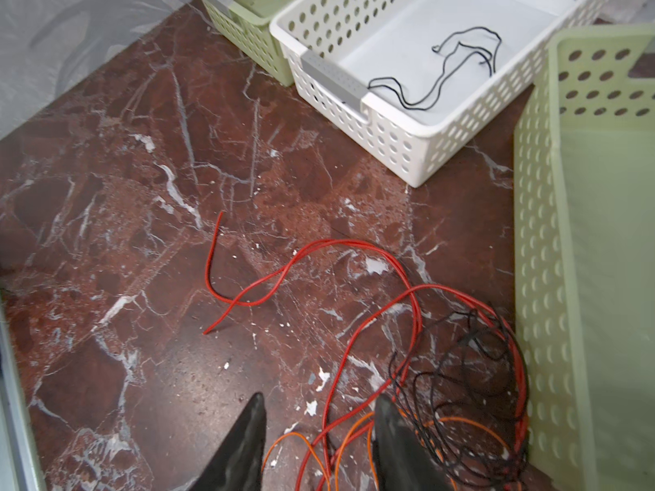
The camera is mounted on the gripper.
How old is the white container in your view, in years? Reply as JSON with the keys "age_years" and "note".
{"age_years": null, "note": "The photo can't show how old the container is."}
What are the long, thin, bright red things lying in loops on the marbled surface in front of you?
Red cables or wires
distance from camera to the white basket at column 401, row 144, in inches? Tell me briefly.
Maybe 9.3 inches.
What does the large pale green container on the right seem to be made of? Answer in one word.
Plastic
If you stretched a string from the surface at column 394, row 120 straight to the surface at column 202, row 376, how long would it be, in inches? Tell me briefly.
approx 10.2 inches
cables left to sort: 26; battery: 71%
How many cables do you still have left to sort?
26 cables
